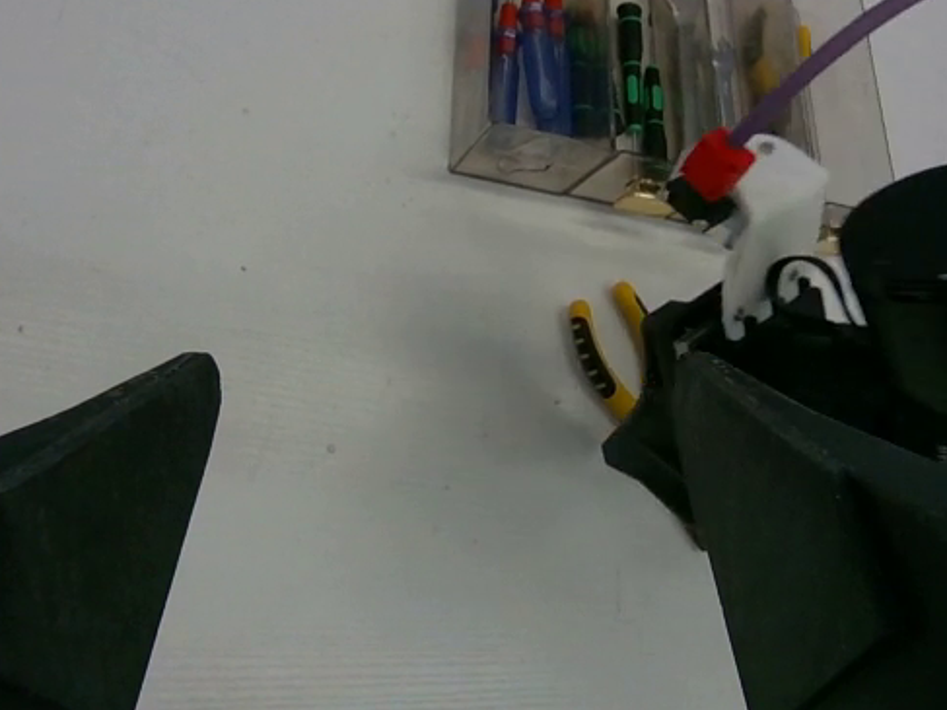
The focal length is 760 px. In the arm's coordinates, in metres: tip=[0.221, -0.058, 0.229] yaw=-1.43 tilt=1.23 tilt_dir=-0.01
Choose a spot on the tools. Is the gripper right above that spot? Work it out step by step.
Tools: at (597, 360)
Spot straight below the gripper: (270, 464)
Gap right in the picture ≈ 0.181 m
Gap up in the picture ≈ 0.063 m
Picture right, in the arm's axes = (cos(yaw), sin(yaw)) = (cos(-1.43), sin(-1.43)) = (0.140, -0.990)
Picture up, in the arm's axes = (-sin(yaw), cos(yaw)) = (0.990, 0.140)
Move = gap right × picture right + gap up × picture up = 0.181 × (0.140, -0.990) + 0.063 × (0.990, 0.140) = (0.088, -0.170) m
New position = tip + move = (0.221, -0.058) + (0.088, -0.170) = (0.309, -0.228) m
Length of the move = √(0.088² + (-0.170)²) = 0.191 m
Lined up (within 0.02 m)? 0.191 ≥ 0.02, so no
